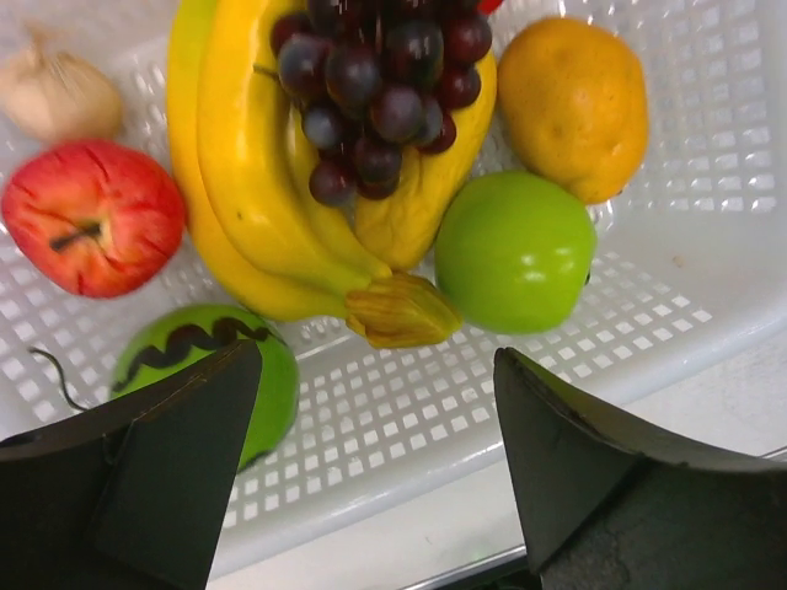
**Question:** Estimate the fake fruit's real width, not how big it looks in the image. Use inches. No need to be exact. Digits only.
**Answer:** 3

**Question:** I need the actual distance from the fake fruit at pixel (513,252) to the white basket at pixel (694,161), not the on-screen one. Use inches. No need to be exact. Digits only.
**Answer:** 4

